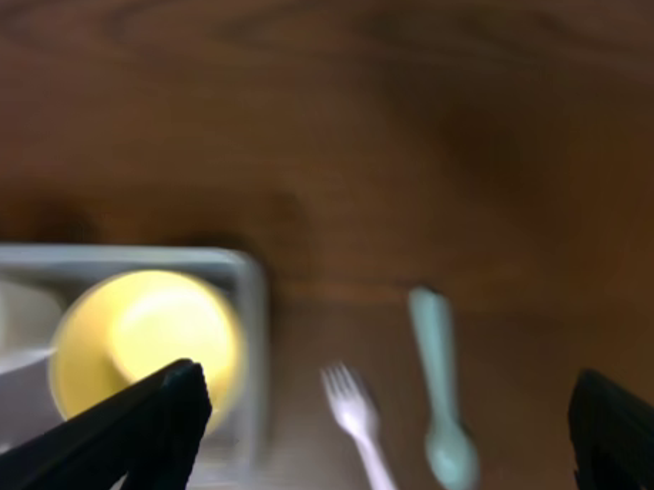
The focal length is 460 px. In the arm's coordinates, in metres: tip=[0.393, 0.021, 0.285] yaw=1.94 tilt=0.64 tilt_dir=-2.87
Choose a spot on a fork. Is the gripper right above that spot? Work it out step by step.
Fork: pixel (358, 419)
Where the gripper would land: (357, 349)
Offset right in the image: about 0.001 m
Offset up in the image: about -0.055 m
Image right, in the arm's axes = (cos(yaw), sin(yaw)) = (cos(1.94), sin(1.94)) = (-0.361, 0.933)
Image up, in the arm's axes = (-sin(yaw), cos(yaw)) = (-0.933, -0.361)
Move = offset right * image right + offset up * image up = 0.001 * (-0.361, 0.933) + (-0.055) * (-0.933, -0.361) = (0.051, 0.021) m
New position = tip + move = (0.393, 0.021) + (0.051, 0.021) = (0.444, 0.042) m
Length of the move = sqrt(0.051^2 + 0.021^2) = 0.055 m
Lined up (within 0.02 m)? 0.055 >= 0.02, so no
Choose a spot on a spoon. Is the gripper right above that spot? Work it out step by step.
Spoon: pixel (439, 392)
Where the gripper would land: (357, 349)
Offset right in the image: about 0.068 m
Offset up in the image: about -0.035 m
Image right, in the arm's axes = (cos(yaw), sin(yaw)) = (cos(1.94), sin(1.94)) = (-0.361, 0.933)
Image up, in the arm's axes = (-sin(yaw), cos(yaw)) = (-0.933, -0.361)
Move = offset right * image right + offset up * image up = 0.068 * (-0.361, 0.933) + (-0.035) * (-0.933, -0.361) = (0.008, 0.076) m
New position = tip + move = (0.393, 0.021) + (0.008, 0.076) = (0.401, 0.097) m
Length of the move = sqrt(0.008^2 + 0.076^2) = 0.076 m
Lined up (within 0.02 m)? 0.076 >= 0.02, so no
